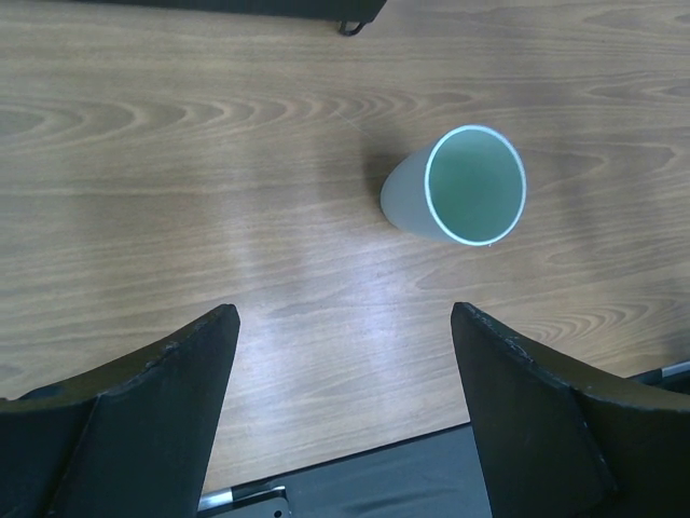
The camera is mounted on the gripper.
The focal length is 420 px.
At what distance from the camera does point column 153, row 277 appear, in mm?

316 millimeters, roughly.

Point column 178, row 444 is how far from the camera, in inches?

Somewhere near 3.8 inches.

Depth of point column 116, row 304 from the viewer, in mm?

Depth: 309 millimeters.

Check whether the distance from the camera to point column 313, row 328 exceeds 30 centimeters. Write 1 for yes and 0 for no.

1

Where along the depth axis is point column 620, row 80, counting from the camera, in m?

Close to 0.452 meters.

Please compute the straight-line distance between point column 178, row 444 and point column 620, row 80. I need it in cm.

It comes to 54.4 centimeters.

